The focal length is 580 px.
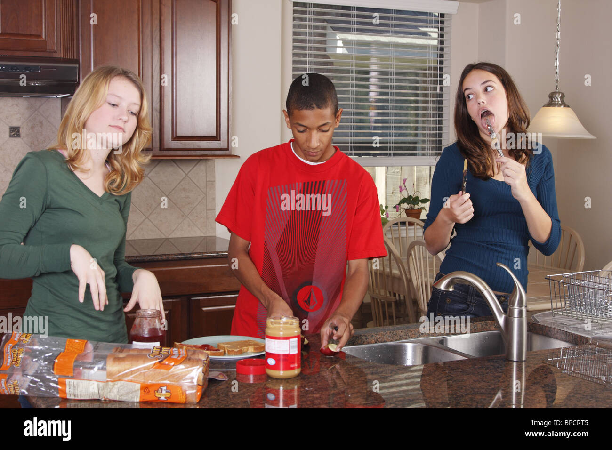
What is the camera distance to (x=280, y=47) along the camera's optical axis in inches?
134

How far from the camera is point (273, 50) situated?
11.1 feet

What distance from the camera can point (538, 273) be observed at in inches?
129

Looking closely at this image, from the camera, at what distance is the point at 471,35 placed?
418 centimetres

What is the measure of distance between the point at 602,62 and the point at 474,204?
2672 millimetres

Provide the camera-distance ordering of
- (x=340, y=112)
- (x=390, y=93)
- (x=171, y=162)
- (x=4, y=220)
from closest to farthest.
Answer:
(x=4, y=220)
(x=340, y=112)
(x=171, y=162)
(x=390, y=93)

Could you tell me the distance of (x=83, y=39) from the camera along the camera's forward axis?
2.77 metres

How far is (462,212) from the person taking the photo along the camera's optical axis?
1562 mm

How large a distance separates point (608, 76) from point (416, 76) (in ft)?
4.04

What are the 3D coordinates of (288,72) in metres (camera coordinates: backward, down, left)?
(-3.68, -0.97, 0.11)

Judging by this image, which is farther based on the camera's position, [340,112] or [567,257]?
[567,257]

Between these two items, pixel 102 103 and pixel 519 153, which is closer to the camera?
pixel 102 103

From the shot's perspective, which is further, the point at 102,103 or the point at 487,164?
the point at 487,164

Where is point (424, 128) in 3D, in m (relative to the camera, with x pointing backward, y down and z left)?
(-4.17, -0.69, -0.85)

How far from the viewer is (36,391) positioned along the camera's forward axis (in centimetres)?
104

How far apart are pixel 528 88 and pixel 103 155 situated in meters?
3.43

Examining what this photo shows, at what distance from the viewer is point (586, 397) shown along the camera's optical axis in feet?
3.72

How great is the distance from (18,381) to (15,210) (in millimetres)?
434

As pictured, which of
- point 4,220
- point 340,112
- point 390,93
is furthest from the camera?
point 390,93

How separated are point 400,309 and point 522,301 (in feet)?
8.55

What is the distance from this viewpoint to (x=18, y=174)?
4.43ft

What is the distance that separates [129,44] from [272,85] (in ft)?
2.82

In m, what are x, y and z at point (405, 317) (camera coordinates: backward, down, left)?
(-3.88, 0.62, -0.67)
